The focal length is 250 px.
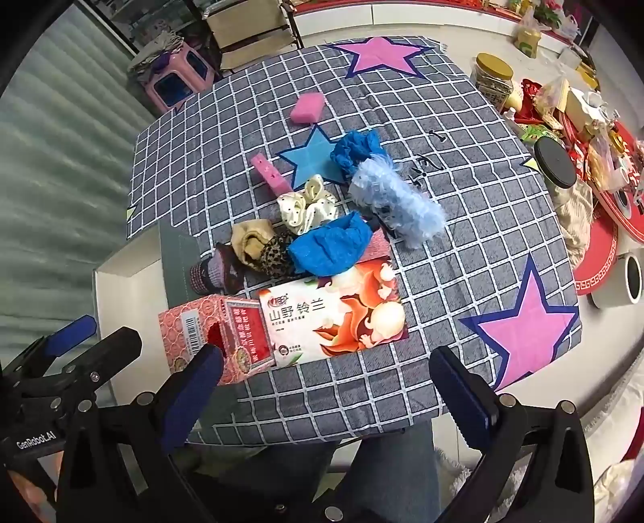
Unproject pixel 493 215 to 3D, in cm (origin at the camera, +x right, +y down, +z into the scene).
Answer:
(24.9, -8.8, 29.8)

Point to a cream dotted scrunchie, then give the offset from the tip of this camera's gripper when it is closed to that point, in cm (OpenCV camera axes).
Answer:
(307, 206), offset (-2.3, -11.9, 16.5)

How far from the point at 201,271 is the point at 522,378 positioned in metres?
0.505

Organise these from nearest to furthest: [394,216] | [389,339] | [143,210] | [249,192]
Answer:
[389,339]
[394,216]
[249,192]
[143,210]

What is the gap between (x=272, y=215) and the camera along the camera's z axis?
36.5 cm

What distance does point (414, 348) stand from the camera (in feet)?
0.979

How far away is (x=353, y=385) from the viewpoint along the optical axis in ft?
0.992

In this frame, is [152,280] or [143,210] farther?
[143,210]

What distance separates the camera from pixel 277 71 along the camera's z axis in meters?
0.393

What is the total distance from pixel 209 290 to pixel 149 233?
13.0 centimetres

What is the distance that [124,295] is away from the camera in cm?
36.0

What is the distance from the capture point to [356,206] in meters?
0.338

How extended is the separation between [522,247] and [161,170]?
70.3 cm

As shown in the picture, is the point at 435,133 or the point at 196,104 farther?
the point at 196,104

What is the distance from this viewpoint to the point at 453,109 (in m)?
0.321

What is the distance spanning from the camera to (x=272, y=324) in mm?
276

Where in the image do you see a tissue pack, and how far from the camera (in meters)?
[342, 318], 0.262 meters

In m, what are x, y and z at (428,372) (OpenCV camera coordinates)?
(0.135, 0.128, 0.286)

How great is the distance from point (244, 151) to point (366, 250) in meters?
0.285

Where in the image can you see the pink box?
(213, 338)
